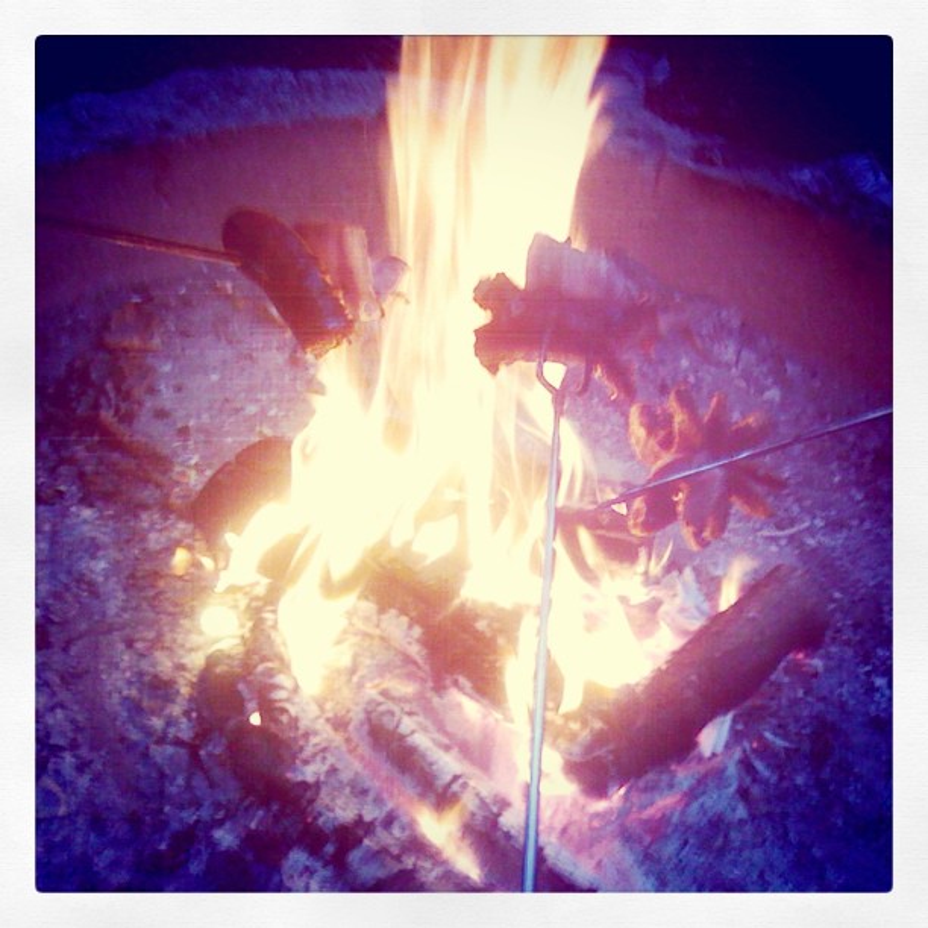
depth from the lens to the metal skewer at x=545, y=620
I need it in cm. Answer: Approximately 71.0 cm.
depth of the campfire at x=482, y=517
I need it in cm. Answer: Approximately 71.0 cm.
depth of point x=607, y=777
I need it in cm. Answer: Approximately 69.7 cm.
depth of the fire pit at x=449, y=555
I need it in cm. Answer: Approximately 70.9 cm.
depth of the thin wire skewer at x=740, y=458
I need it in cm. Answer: Approximately 70.3 cm.
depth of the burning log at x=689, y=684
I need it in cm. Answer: Approximately 69.8 cm.
